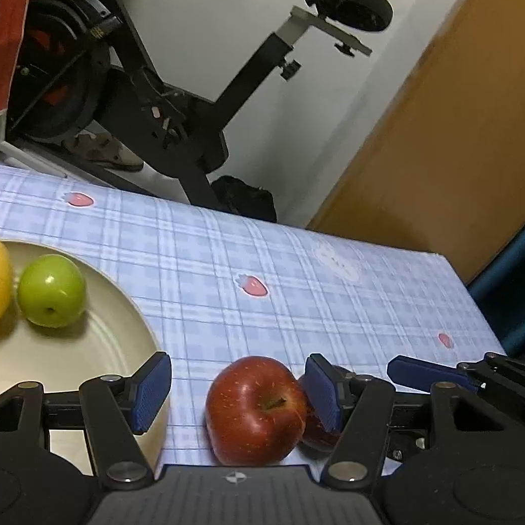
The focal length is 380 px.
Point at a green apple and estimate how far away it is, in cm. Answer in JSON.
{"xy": [51, 290], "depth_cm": 19.8}
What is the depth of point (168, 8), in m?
0.941
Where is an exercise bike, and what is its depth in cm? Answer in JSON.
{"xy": [163, 98], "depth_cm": 67.9}
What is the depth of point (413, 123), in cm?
48.1
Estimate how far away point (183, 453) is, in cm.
20.8
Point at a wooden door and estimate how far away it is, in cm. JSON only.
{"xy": [469, 123], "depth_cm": 44.9}
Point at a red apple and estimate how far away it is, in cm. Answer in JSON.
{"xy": [255, 409], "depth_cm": 18.8}
